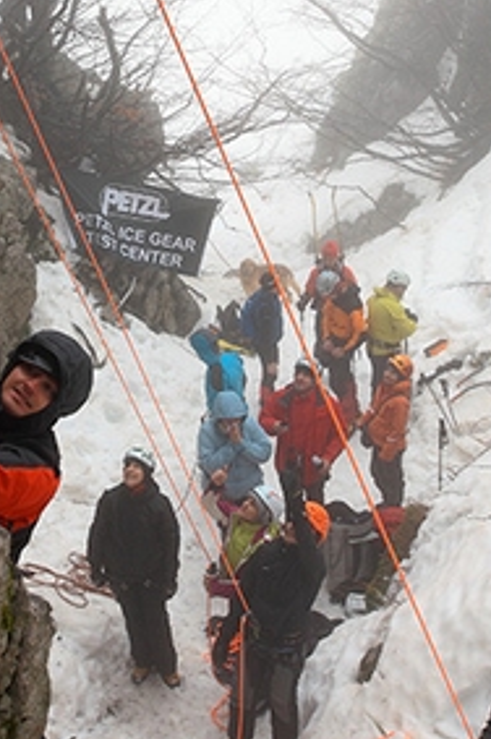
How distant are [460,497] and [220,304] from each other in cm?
735

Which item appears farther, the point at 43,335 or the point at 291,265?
the point at 291,265

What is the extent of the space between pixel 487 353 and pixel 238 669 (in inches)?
211

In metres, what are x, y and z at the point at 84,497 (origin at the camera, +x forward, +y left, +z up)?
(7.37, 1.49, -1.13)

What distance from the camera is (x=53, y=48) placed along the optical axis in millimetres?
10118

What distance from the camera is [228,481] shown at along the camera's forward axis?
677 cm

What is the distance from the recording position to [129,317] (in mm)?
10440

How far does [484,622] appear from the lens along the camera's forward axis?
5.11 metres

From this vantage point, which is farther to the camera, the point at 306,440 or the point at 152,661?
the point at 306,440

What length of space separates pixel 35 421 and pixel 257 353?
7187 millimetres

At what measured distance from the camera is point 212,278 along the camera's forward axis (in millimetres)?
14697

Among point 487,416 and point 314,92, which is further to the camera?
point 314,92

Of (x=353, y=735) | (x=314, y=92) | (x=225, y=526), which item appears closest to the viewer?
(x=353, y=735)

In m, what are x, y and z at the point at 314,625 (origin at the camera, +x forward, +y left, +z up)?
(6.19, -0.46, -1.79)

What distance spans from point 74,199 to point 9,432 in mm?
7302

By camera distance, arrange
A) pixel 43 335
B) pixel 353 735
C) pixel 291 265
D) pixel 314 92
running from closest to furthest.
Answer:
pixel 43 335 < pixel 353 735 < pixel 314 92 < pixel 291 265

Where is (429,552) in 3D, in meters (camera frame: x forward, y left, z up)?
(6.38, -1.32, -1.29)

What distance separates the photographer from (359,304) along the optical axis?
898 centimetres

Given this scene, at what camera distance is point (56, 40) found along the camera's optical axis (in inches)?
418

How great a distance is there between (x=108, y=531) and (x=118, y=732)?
4.07ft

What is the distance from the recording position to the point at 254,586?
529 centimetres

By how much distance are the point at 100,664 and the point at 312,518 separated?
198 centimetres

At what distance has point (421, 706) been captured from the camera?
5.03 meters
